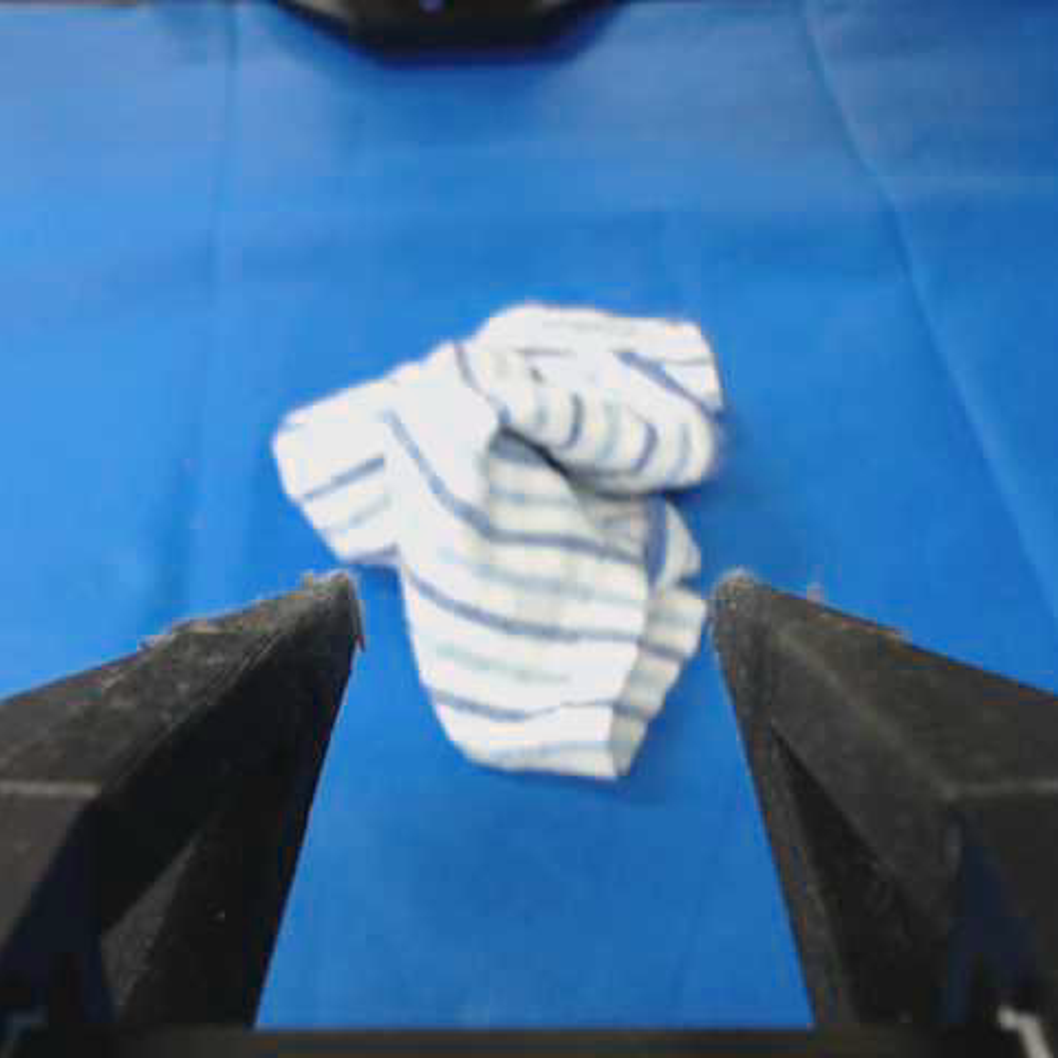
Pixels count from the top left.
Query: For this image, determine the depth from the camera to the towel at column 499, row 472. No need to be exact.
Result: 40 centimetres.
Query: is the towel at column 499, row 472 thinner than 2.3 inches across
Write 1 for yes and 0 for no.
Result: 0
